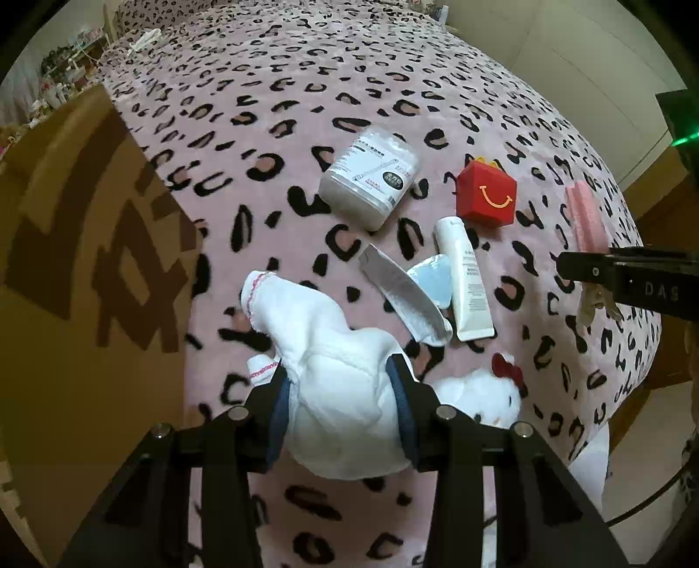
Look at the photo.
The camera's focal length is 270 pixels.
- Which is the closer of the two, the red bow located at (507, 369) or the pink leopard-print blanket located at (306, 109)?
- Closer: the red bow
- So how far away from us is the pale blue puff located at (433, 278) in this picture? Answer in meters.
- It's roughly 0.206 meters from the lens.
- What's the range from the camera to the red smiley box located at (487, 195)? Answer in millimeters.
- 215 millimeters or so.
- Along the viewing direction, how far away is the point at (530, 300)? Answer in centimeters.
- Depth: 22.2 centimeters.
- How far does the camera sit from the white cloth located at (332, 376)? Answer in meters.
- I'd say 0.097 meters.
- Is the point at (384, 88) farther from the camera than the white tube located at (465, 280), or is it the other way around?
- The point at (384, 88), I'd say.
